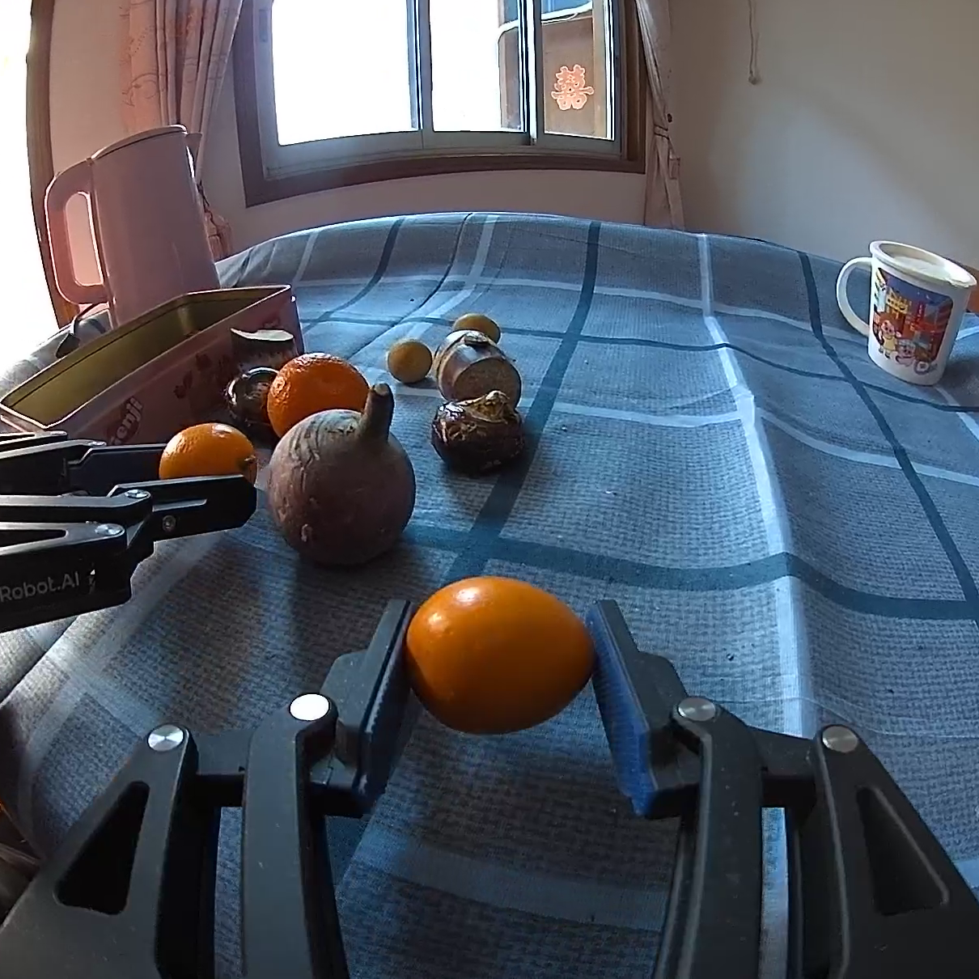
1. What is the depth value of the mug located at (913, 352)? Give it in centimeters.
27.4 cm.
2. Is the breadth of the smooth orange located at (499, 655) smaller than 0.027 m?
No.
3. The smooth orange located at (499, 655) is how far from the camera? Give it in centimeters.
9.0 cm.
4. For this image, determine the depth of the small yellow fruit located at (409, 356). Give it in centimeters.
26.4 cm.
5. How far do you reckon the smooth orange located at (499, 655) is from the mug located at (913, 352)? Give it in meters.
0.394 m.
